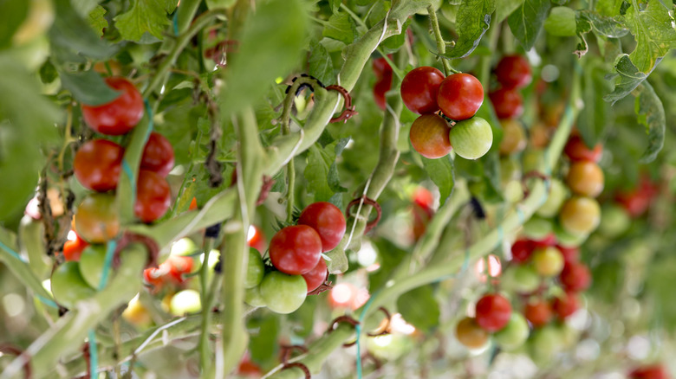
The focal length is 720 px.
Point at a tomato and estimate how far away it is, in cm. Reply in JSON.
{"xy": [116, 110], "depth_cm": 64.6}
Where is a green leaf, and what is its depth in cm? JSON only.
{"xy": [650, 119], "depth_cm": 92.5}
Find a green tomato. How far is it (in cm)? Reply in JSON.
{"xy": [283, 292], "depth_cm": 75.4}
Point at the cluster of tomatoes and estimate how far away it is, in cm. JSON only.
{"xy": [295, 260], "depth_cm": 74.7}
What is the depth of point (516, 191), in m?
1.14
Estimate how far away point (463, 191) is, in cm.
113.6
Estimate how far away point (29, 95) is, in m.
0.54
